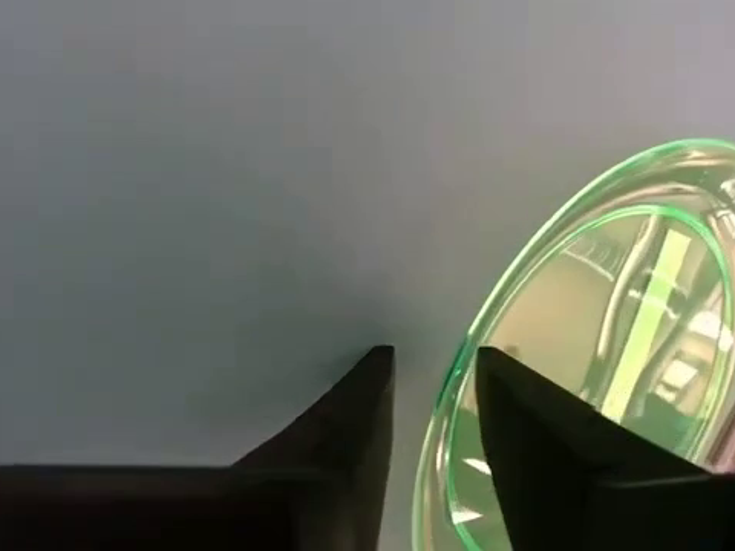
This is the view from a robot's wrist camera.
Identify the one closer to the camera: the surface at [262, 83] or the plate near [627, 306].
The nearer one is the surface at [262, 83].
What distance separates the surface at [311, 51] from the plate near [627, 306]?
My estimate is 4.6 inches.
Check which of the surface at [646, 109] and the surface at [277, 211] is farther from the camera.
The more distant is the surface at [646, 109].
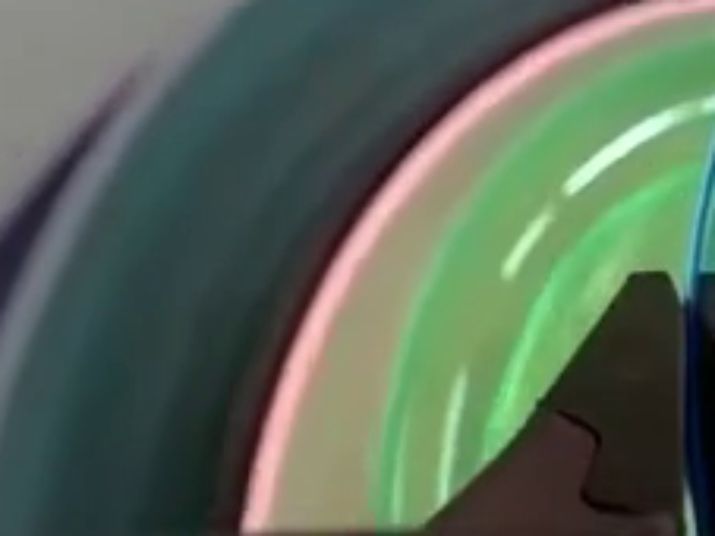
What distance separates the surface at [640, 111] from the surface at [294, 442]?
My estimate is 2.5 inches.
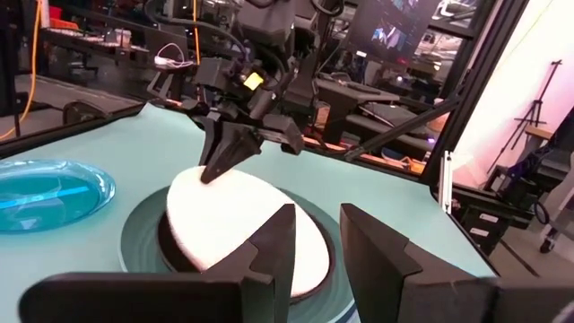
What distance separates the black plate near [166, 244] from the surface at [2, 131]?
My estimate is 101.8 inches.
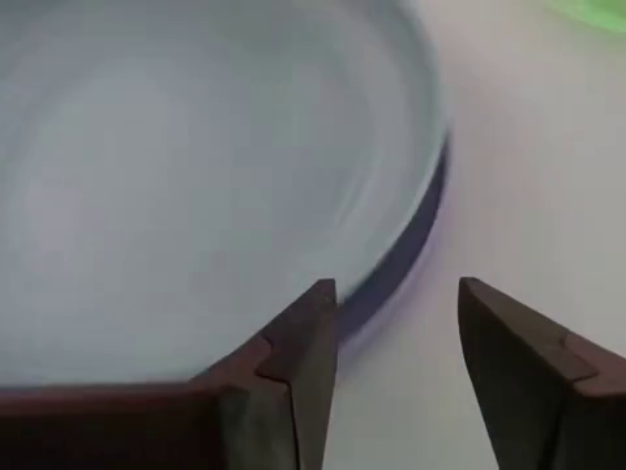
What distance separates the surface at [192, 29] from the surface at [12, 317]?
My estimate is 6.3 inches.
